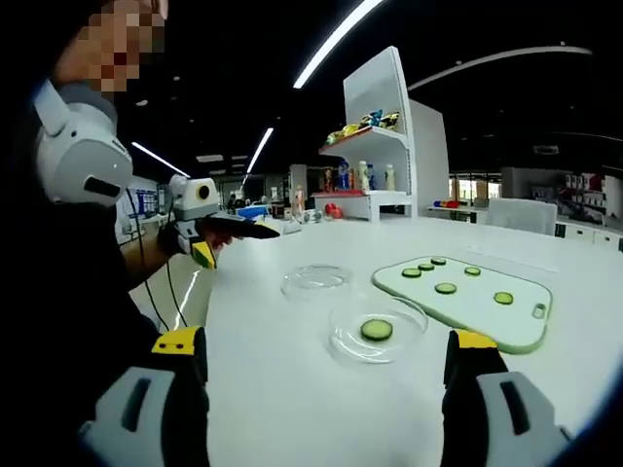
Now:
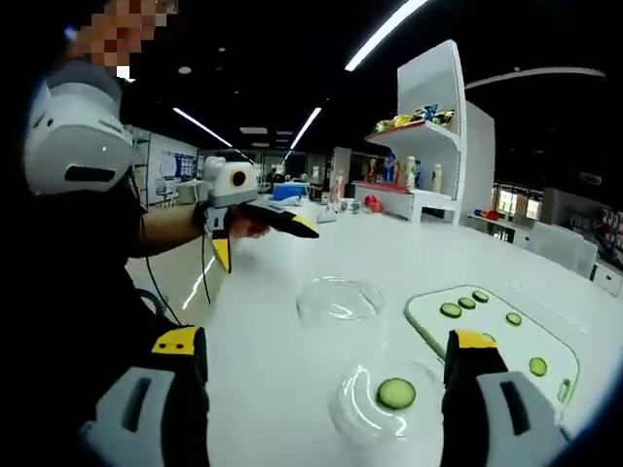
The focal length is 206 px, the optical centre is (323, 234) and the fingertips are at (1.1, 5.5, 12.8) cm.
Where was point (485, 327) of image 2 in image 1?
[444, 280]
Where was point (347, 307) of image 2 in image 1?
[324, 282]
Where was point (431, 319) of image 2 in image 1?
[395, 281]
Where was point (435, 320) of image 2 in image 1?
[398, 281]
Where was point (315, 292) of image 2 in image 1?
[295, 276]
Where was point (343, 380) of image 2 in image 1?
[331, 328]
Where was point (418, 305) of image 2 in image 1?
[382, 274]
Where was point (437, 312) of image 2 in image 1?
[399, 276]
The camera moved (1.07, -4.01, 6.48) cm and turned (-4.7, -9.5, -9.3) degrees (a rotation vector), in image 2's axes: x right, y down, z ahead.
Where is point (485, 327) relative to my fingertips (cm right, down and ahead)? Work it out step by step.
In image 1: (444, 280)
Lens distortion: too large to triangulate
Depth ≈ 18.9 cm
Right of the camera ≈ 21.7 cm
Down from the camera ≈ 12.5 cm
From the fingertips = (right, down, depth) - fingertips = (21.7, 12.5, 18.9) - (1.1, 5.5, 12.8) = (20.6, 7.0, 6.1) cm
Between the fingers? no
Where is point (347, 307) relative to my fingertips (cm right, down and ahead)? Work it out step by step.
In image 1: (324, 282)
Lens distortion: small
Without the rotation = (324, 282) rotated by (4.7, 9.5, 9.3) degrees = (352, 267)
Parallax in y = 267 - 307 = -40 px
Pixels from centre = 267 - 234 = 33 px
Depth = (focal length · move down - pixels from centre · move ahead) / parallax = (206 · (-4.01) - 33 · 6.48) / (-40) = (-826.06 - 213.84) / (-40) = -1039.9 / (-40) = 26.0 cm
Right of the camera ≈ 3.2 cm
Down from the camera ≈ 9.7 cm
From the fingertips = (right, down, depth) - fingertips = (3.2, 9.7, 26.0) - (1.1, 5.5, 12.8) = (2.1, 4.2, 13.2) cm
Between the fingers? no
